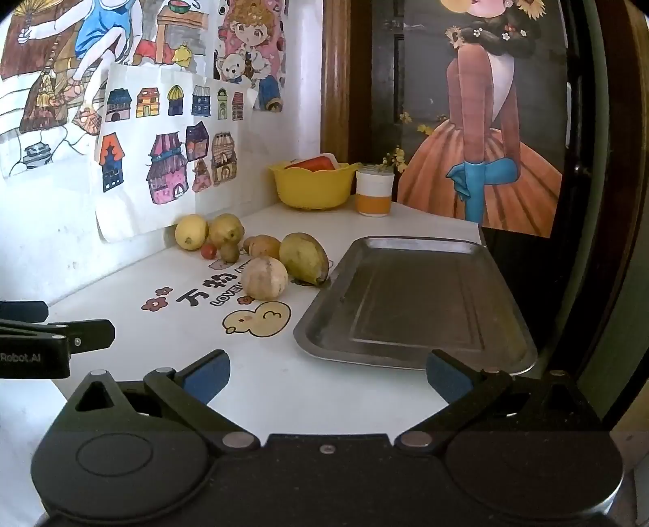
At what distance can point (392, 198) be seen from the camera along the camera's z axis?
0.99 meters

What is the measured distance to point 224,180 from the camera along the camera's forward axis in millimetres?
540

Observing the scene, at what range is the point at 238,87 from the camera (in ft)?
1.67

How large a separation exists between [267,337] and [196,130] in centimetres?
38.6

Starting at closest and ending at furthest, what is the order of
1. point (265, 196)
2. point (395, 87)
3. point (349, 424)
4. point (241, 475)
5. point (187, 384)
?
point (241, 475)
point (187, 384)
point (349, 424)
point (265, 196)
point (395, 87)

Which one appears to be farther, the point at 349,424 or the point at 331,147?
the point at 331,147

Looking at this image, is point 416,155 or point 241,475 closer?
point 241,475

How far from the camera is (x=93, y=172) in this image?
0.30 m

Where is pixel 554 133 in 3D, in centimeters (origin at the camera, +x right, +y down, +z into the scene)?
(77.6, -50.0, 73.1)

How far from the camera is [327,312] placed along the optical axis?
29.6 cm

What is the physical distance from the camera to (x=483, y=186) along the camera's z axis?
0.89 meters

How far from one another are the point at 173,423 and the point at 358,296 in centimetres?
28.6

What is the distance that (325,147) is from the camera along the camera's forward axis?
2.503 ft

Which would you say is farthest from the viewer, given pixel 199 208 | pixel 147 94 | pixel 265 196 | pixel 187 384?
pixel 265 196

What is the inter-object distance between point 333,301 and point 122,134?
37.3 centimetres

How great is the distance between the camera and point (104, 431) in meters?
0.05

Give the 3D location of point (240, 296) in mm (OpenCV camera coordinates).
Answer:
(-97, 19, 328)

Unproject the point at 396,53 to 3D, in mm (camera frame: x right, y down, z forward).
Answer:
(221, -733, 764)

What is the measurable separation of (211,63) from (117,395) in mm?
583

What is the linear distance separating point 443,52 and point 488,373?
1046mm

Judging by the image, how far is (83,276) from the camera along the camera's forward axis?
319mm

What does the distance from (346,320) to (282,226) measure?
0.33 m
